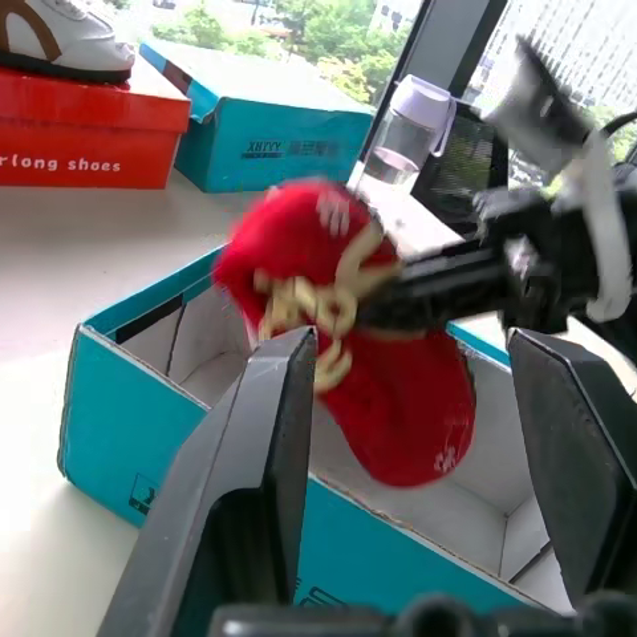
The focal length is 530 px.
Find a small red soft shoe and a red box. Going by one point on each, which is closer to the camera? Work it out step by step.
Small red soft shoe: pixel (309, 251), depth ≈ 18.8 cm
Red box: pixel (20, 129), depth ≈ 33.4 cm
Comparison: 18.8 < 33.4
Answer: small red soft shoe
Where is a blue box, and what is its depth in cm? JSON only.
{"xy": [271, 122], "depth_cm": 47.0}
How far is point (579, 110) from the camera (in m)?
0.202
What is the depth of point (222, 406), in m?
0.072
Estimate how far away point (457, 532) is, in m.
0.267
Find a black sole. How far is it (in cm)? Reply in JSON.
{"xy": [5, 60], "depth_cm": 30.6}
